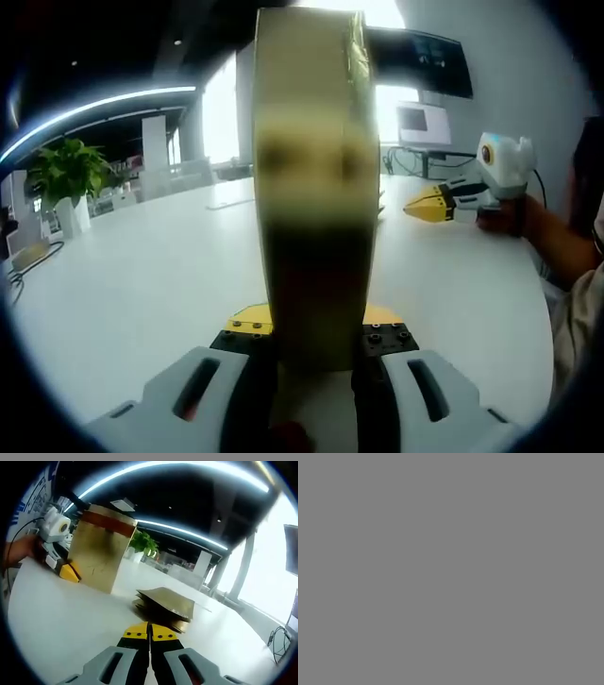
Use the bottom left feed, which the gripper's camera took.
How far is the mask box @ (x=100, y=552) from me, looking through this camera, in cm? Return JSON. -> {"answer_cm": 16.9}
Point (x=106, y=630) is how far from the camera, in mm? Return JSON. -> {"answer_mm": 106}
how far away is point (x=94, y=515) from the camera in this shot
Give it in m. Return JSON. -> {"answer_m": 0.141}
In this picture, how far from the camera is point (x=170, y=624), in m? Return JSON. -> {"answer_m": 0.164}
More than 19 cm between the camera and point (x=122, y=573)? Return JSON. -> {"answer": true}
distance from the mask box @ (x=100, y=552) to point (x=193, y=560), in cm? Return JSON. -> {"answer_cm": 599.2}
